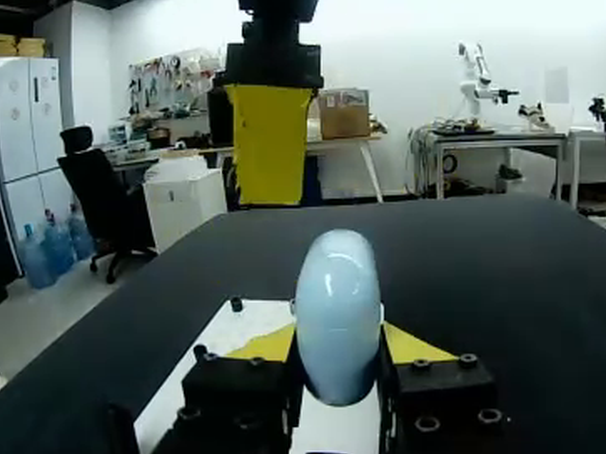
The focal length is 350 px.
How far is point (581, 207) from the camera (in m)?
2.792
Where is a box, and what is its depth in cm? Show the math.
Pixel: (344, 107)
Edge pixels: (343, 89), (345, 137)
Apparent size = sqrt((345 - 343)**2 + (137 - 89)**2) = 48 px
Physical size ~ 34.9 cm
Depth = focal length * physical size / apparent size = 350 * 34.9 / 48 = 254.5 cm
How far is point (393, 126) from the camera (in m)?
3.012
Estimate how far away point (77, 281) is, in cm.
203.3
